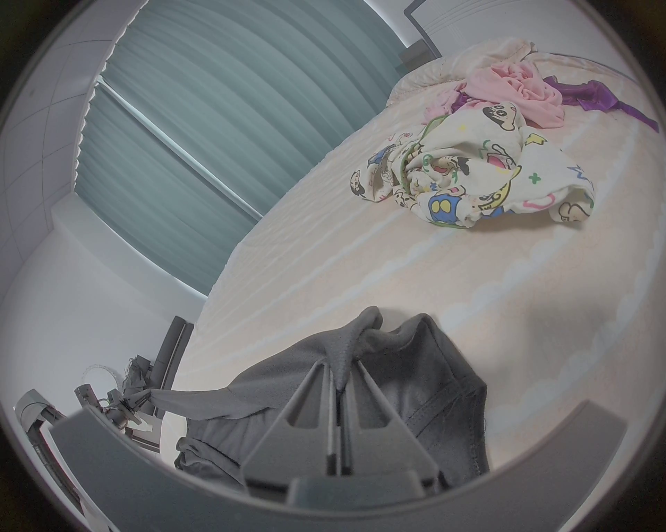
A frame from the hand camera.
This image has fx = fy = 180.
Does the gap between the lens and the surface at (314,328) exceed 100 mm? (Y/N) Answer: Y
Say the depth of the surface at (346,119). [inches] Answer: 42.4
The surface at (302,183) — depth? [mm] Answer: 898
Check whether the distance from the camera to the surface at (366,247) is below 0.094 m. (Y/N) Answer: N
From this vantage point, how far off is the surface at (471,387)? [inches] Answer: 2.9
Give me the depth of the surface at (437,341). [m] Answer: 0.107
